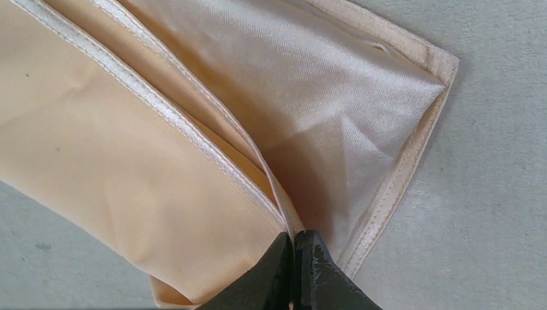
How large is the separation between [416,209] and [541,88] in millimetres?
67

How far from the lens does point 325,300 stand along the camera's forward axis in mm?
82

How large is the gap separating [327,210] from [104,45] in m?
0.11

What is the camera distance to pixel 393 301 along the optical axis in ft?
0.60

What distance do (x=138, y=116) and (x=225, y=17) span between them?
59 mm

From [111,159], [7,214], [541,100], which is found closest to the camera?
[541,100]

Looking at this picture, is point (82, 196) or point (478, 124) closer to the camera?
point (478, 124)

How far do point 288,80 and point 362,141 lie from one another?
0.122 ft

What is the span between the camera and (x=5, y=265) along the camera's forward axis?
266 millimetres

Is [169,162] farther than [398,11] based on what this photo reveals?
Yes

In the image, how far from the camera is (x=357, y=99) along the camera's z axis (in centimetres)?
14.9

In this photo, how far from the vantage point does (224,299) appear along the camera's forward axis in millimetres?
85

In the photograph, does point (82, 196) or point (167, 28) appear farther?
point (82, 196)

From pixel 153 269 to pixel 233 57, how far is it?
0.11 m

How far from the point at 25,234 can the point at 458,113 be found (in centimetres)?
24.7

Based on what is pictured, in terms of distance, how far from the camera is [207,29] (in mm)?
158

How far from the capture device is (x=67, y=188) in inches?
8.01

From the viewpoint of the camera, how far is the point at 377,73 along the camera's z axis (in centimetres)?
14.3

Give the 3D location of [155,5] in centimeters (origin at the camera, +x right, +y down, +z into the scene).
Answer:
(-4.5, -5.7, 16.1)

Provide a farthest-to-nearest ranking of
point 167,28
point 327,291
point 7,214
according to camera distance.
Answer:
point 7,214
point 167,28
point 327,291

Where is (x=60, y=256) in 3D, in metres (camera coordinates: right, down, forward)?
(-0.125, 0.060, 0.247)

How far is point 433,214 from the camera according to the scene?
162 mm

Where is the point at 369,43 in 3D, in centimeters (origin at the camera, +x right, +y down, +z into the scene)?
(3.6, -4.1, 14.5)
